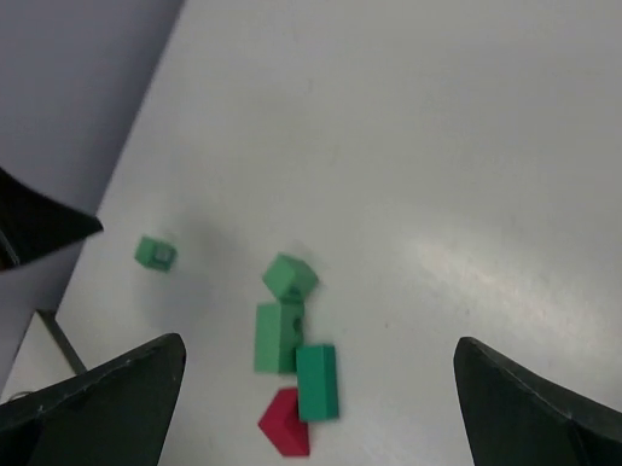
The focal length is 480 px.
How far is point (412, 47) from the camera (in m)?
0.388
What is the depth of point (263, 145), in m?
0.479
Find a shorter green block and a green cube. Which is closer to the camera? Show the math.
Shorter green block: at (157, 254), depth: about 52.7 cm
Green cube: at (289, 277), depth: about 39.2 cm
Depths: 39.2 < 52.7
Closer to the camera: green cube
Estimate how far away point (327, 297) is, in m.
0.400
